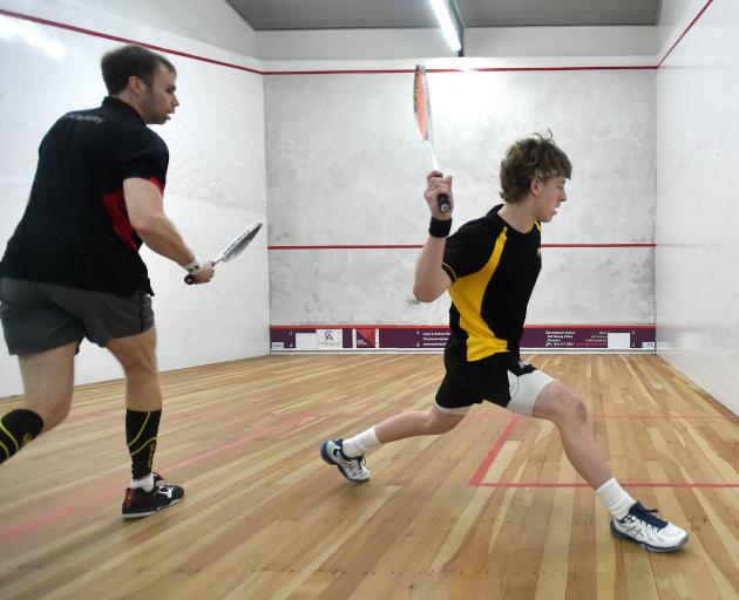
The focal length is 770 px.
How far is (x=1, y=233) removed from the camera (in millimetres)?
4480

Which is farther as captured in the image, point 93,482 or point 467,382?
point 93,482

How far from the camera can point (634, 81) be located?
258 inches

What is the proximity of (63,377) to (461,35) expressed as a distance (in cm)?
581

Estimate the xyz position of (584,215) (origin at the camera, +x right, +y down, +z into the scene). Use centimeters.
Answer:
(187, -74, 666)

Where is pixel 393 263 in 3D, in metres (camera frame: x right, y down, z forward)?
(0.22, -0.33, 6.88)

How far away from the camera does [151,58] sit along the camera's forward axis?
1.85 meters

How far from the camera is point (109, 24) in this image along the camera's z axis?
525 centimetres

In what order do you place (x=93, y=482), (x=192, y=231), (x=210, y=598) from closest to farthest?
(x=210, y=598) < (x=93, y=482) < (x=192, y=231)

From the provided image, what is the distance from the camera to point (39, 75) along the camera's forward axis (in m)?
4.73

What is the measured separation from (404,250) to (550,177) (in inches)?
202

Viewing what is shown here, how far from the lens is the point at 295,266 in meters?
6.97

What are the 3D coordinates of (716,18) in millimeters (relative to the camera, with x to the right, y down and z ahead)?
(1816, -1478, 4016)

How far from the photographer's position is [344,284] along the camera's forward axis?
6.92m

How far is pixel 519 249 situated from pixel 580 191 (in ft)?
17.1

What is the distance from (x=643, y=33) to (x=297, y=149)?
10.4 feet

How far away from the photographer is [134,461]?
6.50ft

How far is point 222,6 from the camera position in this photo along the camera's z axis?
650 centimetres

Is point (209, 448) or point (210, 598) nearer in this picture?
point (210, 598)

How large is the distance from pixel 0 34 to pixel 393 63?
3368mm

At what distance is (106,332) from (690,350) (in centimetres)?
397

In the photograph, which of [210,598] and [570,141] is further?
[570,141]

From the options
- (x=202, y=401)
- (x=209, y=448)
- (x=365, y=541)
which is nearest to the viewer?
(x=365, y=541)
